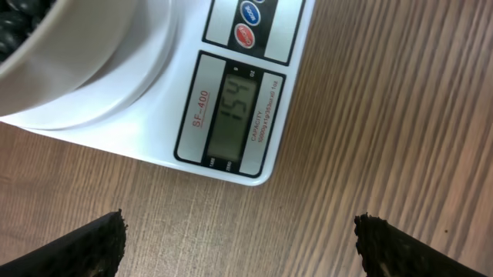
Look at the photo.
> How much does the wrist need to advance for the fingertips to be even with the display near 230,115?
0.074m
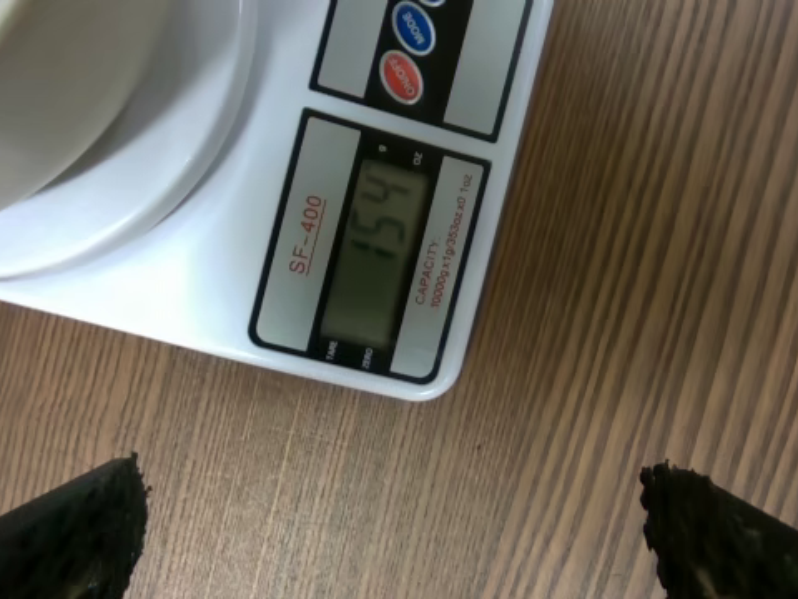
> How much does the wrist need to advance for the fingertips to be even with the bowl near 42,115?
0.019m
